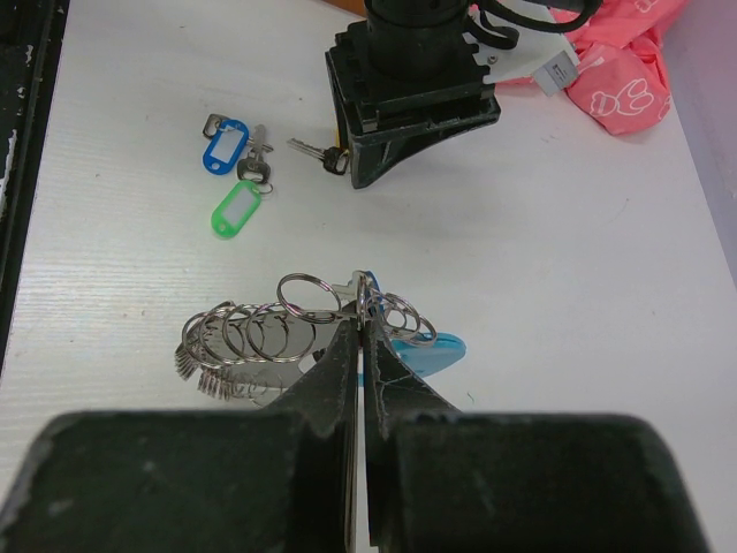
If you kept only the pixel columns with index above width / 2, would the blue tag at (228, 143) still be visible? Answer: no
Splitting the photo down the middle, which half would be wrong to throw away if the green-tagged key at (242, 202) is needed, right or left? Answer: left
